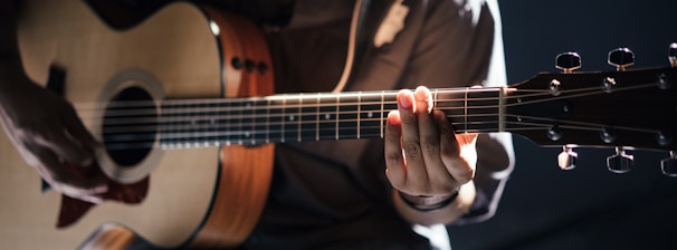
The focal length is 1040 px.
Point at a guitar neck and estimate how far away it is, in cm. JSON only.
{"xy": [295, 118], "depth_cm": 113.5}
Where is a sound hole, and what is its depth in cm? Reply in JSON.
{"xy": [130, 126], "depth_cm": 127.0}
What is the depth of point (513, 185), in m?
1.209
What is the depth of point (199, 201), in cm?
122.1
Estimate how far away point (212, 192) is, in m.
1.208
